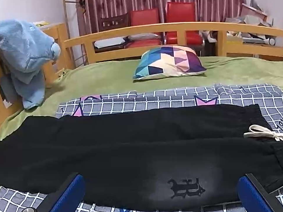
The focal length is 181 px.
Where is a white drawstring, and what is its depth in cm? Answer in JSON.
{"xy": [268, 134], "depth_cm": 40.5}
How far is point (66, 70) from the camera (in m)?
1.191
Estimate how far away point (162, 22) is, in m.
2.144
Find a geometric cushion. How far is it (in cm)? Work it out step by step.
Location: (169, 65)
Edge pixels: (138, 64), (199, 58)
Span in the image = √((199 − 138)² + (64 − 58)²) = 61 px
Actual span ≈ 32.7 cm
Distance from the camera = focal length × actual span ÷ span in the image = 181 × 32.7 ÷ 61 = 97.0 cm
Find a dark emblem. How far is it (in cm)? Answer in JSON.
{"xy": [186, 186], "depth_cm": 34.0}
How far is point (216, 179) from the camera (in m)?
0.339
